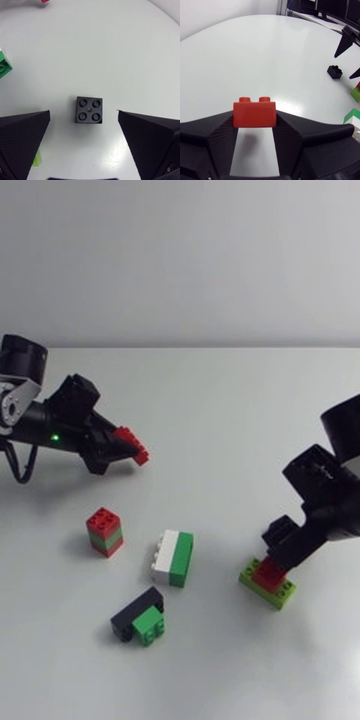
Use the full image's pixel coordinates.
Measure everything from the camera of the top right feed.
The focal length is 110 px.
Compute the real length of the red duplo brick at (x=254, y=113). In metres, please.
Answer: 0.034
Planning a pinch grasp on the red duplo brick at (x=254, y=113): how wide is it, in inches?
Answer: 0.8
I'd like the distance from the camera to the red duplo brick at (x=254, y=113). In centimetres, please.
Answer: 8.6
